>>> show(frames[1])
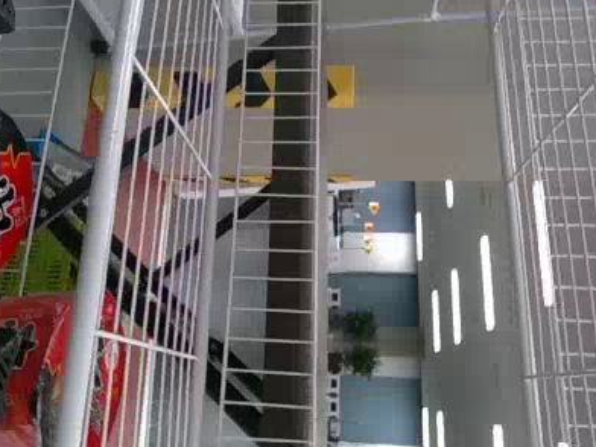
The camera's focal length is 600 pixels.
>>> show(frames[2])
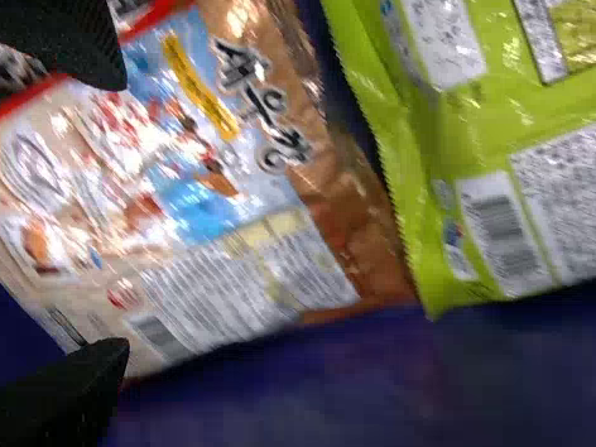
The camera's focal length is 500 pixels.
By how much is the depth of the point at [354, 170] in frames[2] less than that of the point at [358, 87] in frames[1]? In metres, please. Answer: 1.48
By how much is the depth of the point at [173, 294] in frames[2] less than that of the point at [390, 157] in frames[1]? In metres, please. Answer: 1.89
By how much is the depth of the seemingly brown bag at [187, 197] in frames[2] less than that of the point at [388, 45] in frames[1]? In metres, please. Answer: 1.50
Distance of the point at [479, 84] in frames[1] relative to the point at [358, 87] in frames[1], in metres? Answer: 0.33
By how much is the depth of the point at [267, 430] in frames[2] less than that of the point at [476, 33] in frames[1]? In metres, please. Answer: 1.50
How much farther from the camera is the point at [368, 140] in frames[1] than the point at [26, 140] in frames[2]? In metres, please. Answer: 1.79
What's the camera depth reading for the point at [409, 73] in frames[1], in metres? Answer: 1.69
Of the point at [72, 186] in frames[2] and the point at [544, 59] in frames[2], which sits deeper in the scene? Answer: point at [72, 186] in frames[2]
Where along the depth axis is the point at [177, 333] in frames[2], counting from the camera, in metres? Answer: 0.25
